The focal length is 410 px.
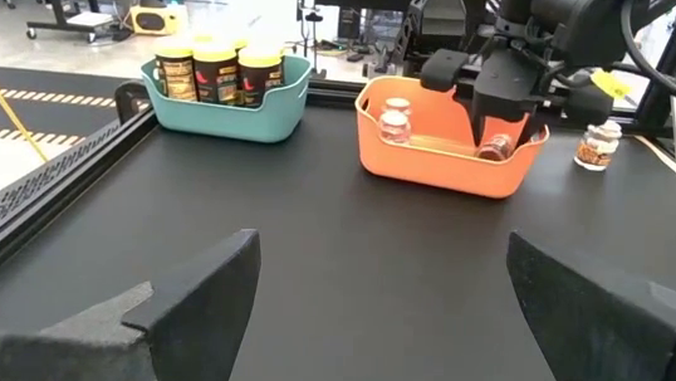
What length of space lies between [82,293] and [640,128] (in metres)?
0.754

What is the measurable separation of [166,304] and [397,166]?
40.8 centimetres

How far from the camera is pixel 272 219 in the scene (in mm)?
404

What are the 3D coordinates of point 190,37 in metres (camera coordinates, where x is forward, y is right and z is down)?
(0.524, -0.191, -0.198)

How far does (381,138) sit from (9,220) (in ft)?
1.153

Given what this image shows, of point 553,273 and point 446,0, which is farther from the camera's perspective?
point 446,0

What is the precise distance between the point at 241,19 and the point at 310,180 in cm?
355.2

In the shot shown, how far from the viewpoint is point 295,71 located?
568 mm

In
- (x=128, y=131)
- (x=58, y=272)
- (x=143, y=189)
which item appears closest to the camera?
(x=58, y=272)

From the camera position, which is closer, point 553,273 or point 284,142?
point 553,273

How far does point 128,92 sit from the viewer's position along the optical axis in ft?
1.927

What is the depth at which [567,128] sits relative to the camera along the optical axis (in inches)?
24.88

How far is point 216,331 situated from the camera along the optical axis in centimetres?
7.7

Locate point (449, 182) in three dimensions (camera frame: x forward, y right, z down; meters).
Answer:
(0.450, 0.124, -0.009)

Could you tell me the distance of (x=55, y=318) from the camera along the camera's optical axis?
29.5cm

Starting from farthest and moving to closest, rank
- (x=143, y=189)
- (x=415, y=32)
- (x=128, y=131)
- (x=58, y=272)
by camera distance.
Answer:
(x=415, y=32), (x=128, y=131), (x=143, y=189), (x=58, y=272)

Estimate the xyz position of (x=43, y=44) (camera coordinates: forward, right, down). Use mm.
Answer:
(3513, -2546, -1260)

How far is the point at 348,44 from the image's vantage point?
3497 mm

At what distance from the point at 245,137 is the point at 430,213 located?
0.252 metres

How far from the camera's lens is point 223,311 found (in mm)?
80

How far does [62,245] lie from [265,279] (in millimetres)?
183

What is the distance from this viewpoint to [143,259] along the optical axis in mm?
348

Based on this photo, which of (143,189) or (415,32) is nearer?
(143,189)
